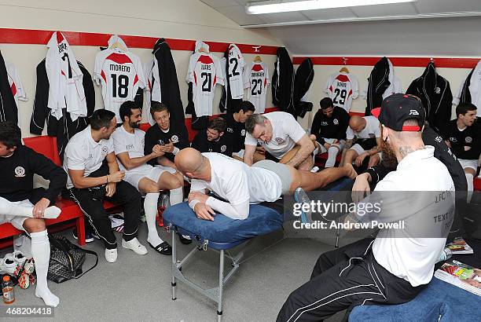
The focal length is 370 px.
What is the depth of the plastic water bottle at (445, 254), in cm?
198.0
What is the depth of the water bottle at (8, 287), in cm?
235.4
